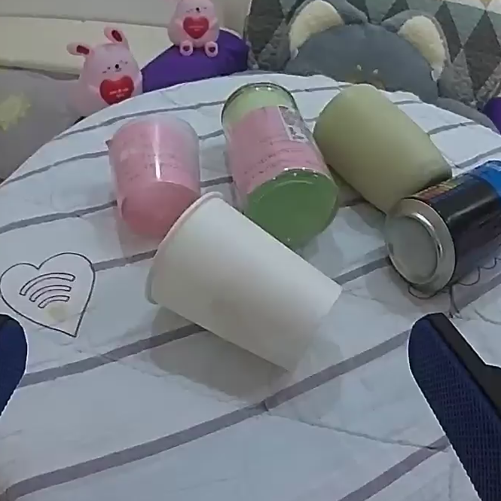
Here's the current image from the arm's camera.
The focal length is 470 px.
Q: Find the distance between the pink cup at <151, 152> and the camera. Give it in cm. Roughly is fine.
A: Estimated at 31 cm.
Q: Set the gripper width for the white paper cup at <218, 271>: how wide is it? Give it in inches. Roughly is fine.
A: Best guess: 2 in.
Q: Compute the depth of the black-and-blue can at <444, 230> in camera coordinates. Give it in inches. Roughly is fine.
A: The camera is 10 in from the black-and-blue can at <444, 230>.
